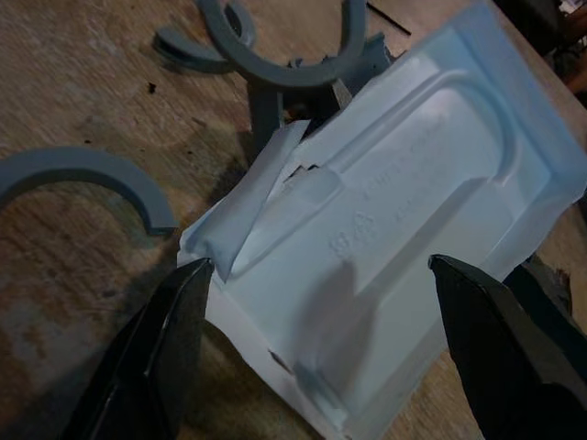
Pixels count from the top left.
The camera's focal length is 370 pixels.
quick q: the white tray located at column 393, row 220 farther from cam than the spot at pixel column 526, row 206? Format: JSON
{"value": false}
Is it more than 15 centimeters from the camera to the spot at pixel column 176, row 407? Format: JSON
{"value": false}
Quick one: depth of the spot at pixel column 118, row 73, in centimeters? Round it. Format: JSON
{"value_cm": 17}
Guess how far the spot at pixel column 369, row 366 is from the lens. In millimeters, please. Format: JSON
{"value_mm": 132}
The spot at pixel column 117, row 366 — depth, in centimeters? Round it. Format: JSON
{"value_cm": 7}
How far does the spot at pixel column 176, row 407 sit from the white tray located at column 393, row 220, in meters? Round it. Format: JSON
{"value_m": 0.11}
